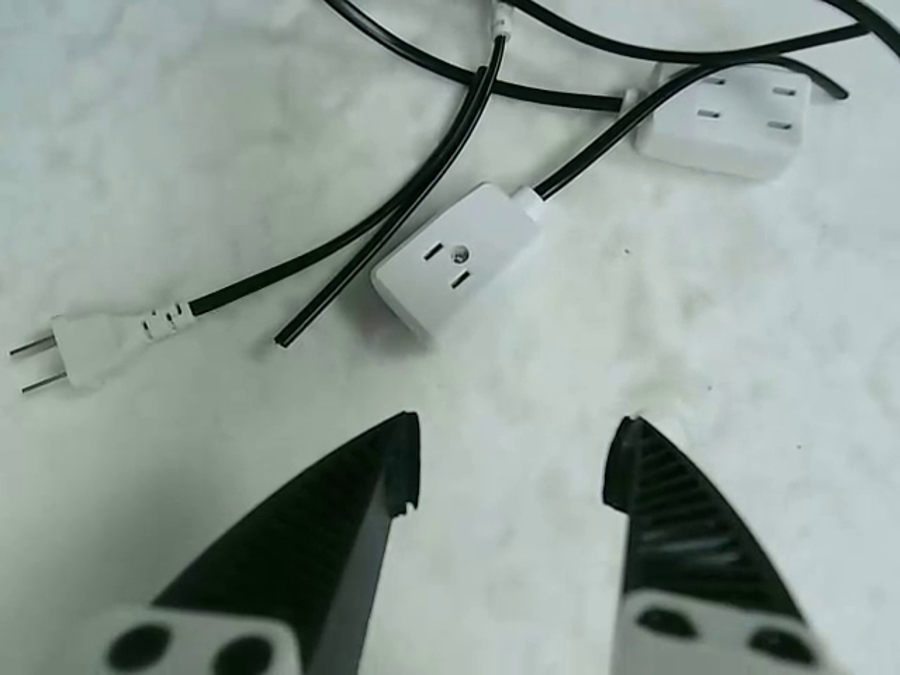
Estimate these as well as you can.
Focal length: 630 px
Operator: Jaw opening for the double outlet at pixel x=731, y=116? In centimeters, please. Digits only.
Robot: 4.2
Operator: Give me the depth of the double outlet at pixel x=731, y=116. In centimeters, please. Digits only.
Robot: 19.7
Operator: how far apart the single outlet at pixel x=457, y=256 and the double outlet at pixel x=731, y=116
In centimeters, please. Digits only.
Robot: 9.6
